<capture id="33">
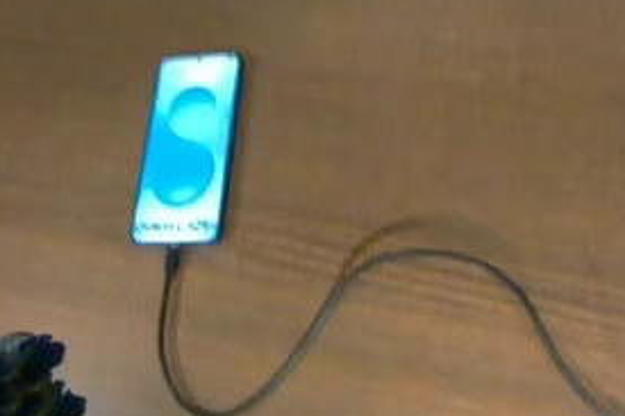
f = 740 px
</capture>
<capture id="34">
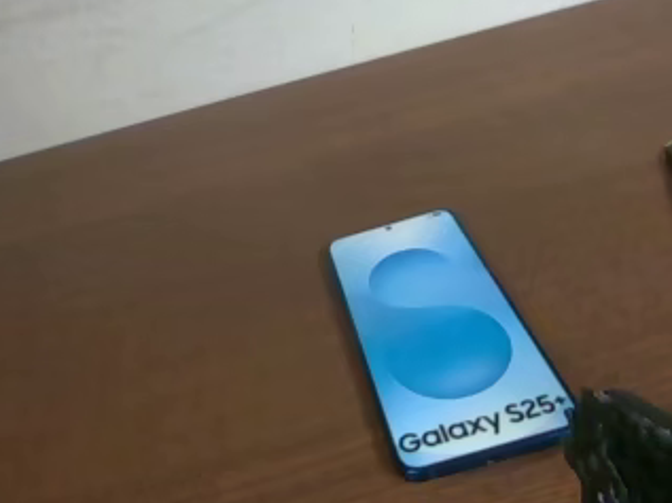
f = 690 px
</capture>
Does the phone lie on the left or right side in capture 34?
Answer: right
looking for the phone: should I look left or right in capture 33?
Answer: left
